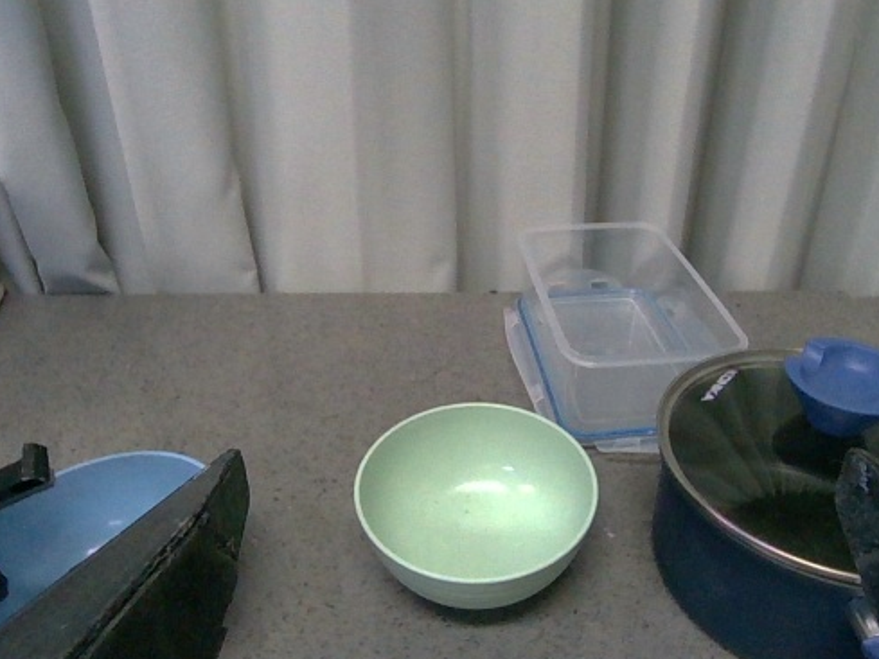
Should a centred tool travel towards or away from the right side of the frame to grab the pot at pixel (750,548)?
A) away from
B) towards
-> B) towards
Would the pot at pixel (750,548) be on the right or left hand side of a person looking over the camera's shoulder?
A) right
B) left
-> A) right
